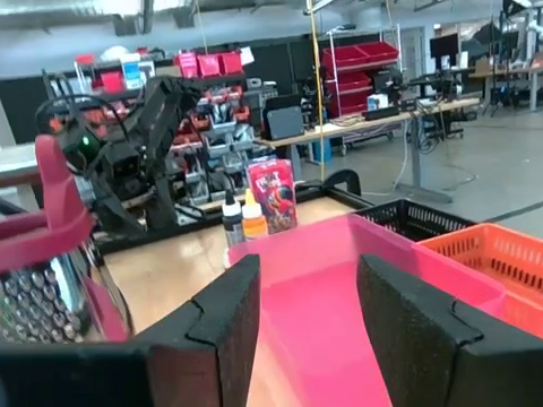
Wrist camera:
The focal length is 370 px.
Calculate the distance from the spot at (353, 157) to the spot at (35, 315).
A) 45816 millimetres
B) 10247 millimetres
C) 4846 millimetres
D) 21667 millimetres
C)
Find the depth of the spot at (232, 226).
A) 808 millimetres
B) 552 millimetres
B)
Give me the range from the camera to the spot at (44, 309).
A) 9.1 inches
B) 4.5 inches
A)
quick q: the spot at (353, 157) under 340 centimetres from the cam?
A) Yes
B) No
B)
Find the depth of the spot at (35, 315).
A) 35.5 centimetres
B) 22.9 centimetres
B)
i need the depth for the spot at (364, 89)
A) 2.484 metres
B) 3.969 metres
B)
